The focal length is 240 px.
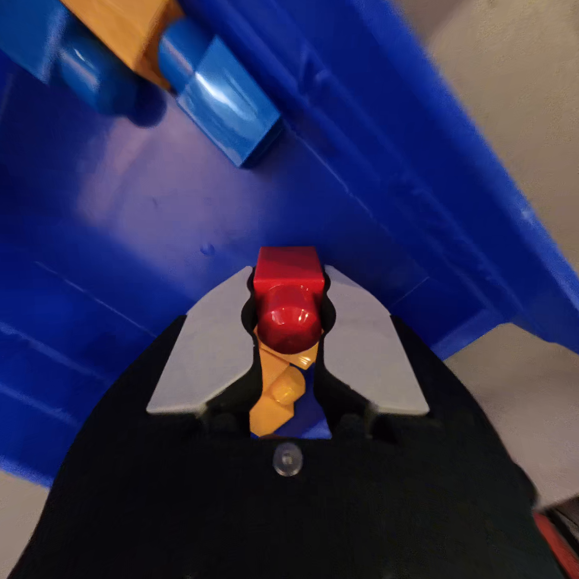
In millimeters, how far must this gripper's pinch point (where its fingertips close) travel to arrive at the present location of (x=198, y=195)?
77

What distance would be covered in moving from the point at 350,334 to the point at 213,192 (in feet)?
0.410

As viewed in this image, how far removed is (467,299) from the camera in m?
0.142

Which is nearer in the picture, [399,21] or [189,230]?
[399,21]

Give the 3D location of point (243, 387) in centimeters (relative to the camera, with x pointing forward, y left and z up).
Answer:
(6.9, 1.3, -2.8)

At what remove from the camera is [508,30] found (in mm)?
121

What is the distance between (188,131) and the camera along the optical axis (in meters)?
0.140

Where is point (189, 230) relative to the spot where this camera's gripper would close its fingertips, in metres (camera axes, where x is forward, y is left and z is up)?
(0.022, 0.067, 0.029)

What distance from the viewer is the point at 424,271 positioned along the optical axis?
172 mm

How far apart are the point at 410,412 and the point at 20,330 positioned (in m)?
0.207

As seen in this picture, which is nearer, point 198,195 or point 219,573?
point 219,573

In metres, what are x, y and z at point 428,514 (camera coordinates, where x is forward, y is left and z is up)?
(0.042, -0.024, -0.039)

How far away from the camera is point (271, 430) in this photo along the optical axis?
197 millimetres

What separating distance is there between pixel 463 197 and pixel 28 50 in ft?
0.585

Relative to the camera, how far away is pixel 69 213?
0.528ft

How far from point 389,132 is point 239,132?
72 mm

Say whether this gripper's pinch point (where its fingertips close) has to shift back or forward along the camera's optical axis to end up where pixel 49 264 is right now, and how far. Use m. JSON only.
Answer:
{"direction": "forward", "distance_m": 0.034}

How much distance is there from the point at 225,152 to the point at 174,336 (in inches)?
3.50

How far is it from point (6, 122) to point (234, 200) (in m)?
0.134

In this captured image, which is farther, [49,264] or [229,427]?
[49,264]

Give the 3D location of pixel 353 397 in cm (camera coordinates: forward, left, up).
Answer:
(6.5, -1.7, -2.9)

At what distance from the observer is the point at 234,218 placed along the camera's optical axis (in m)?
0.161

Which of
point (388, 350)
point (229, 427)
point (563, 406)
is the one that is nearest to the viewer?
point (229, 427)

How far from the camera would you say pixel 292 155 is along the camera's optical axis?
144mm

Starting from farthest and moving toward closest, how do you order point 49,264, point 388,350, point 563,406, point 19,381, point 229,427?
point 563,406, point 49,264, point 19,381, point 388,350, point 229,427

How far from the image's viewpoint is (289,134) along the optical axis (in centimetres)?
14.0

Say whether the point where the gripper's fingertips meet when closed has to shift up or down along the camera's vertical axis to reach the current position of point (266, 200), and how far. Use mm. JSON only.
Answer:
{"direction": "up", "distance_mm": 47}
